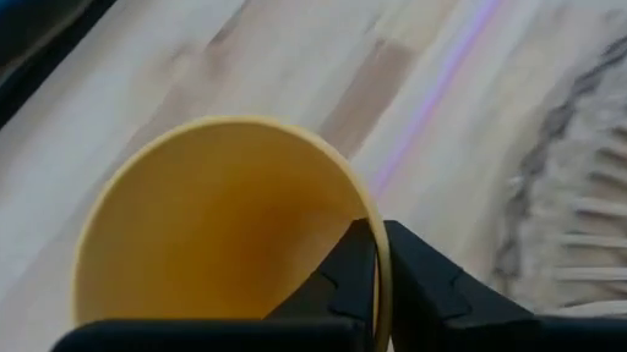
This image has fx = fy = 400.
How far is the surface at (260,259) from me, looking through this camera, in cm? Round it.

roughly 16 centimeters

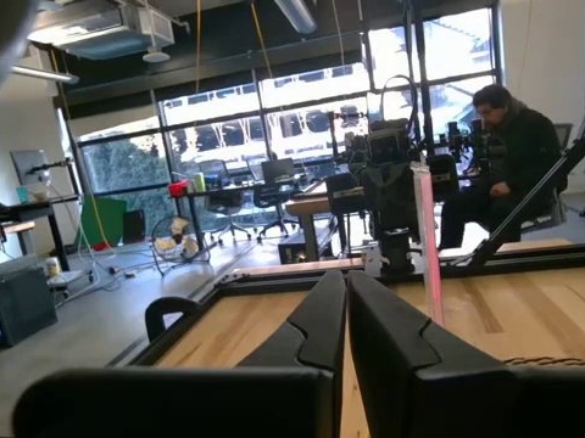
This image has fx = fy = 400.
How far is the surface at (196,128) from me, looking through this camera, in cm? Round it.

roughly 468 centimeters

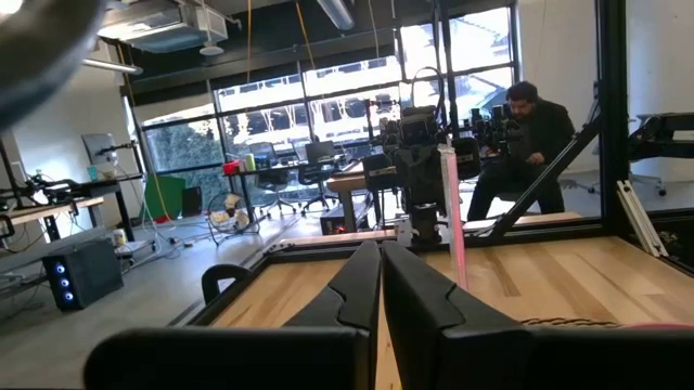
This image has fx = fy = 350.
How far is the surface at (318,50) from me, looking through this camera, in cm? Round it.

roughly 434 centimeters

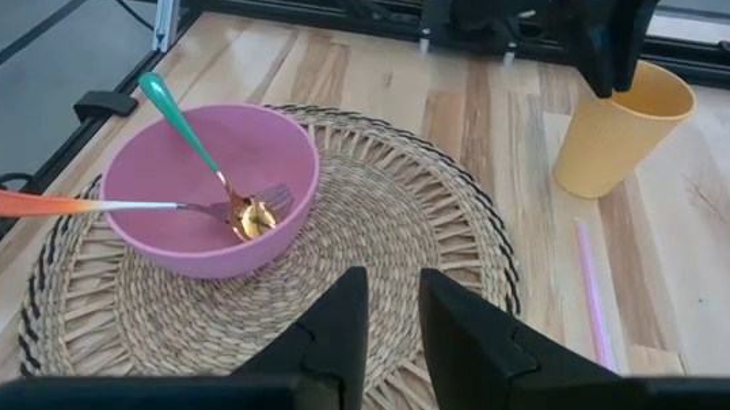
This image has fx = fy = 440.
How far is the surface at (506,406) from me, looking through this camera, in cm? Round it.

roughly 6 centimeters

